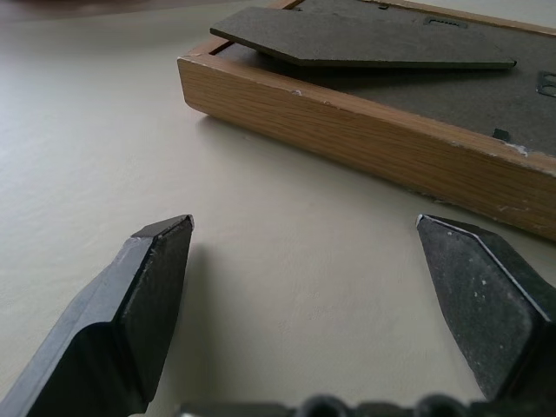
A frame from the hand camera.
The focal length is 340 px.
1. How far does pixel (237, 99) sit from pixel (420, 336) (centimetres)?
10.6
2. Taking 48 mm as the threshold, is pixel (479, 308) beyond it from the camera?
Yes.
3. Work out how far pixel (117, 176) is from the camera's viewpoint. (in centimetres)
12.9
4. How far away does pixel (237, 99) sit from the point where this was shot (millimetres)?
137
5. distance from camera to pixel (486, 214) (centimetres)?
11.6
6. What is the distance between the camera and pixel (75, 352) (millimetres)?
57
